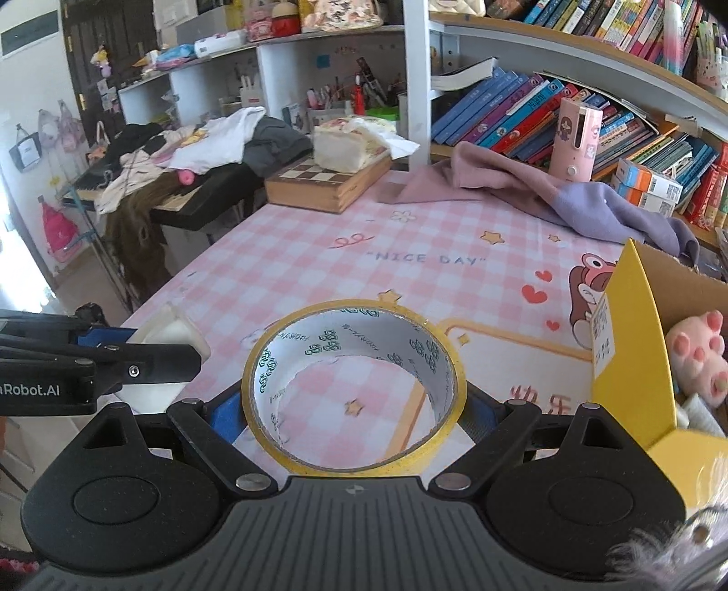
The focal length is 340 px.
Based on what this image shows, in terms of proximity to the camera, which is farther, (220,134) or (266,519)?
(220,134)

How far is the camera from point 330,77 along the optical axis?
844 millimetres

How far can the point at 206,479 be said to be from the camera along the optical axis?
53 millimetres

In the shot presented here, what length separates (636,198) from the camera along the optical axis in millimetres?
457

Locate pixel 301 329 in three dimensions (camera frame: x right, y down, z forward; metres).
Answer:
(-0.021, 0.011, 0.139)

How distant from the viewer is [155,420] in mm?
77

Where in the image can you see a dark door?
[130,38]

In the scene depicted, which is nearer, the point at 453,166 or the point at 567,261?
the point at 567,261

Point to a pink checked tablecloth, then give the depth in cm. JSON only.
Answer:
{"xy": [318, 254], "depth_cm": 45.2}

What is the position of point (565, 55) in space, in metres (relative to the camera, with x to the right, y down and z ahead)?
(0.477, -0.558, 0.495)

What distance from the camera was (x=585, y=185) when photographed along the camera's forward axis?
443 millimetres

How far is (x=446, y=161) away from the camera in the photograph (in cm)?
59.2

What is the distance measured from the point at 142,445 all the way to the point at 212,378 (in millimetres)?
275

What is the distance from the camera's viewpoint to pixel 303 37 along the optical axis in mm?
589

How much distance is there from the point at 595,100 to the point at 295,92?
2.495 ft

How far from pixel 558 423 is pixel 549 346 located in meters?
0.28

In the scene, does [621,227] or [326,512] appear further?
[621,227]

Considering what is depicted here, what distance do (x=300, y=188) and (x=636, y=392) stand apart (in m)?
0.53

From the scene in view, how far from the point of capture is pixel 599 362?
0.27 m
